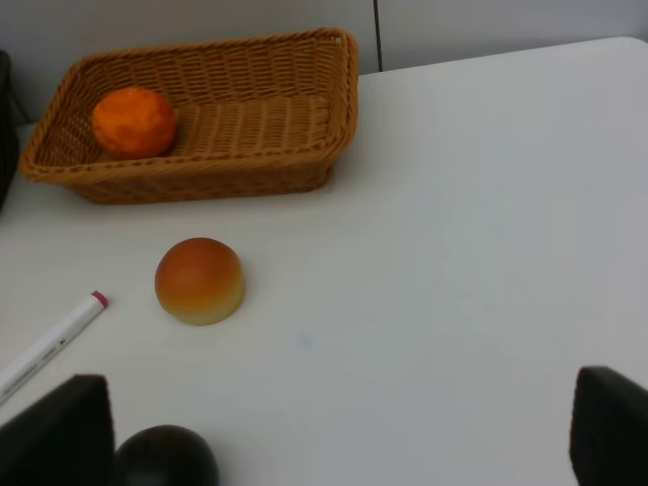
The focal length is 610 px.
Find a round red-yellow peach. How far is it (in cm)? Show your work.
Location: (199, 280)
Edges: (155, 281), (245, 281)
Size in pixels = 245 - 155 = 90 px
Actual size: about 6.6 cm
Depth = focal length * actual size / size in pixels = 610 * 6.6 / 90 = 44.7 cm
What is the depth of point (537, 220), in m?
0.48
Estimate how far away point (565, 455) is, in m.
0.36
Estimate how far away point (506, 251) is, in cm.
46.7
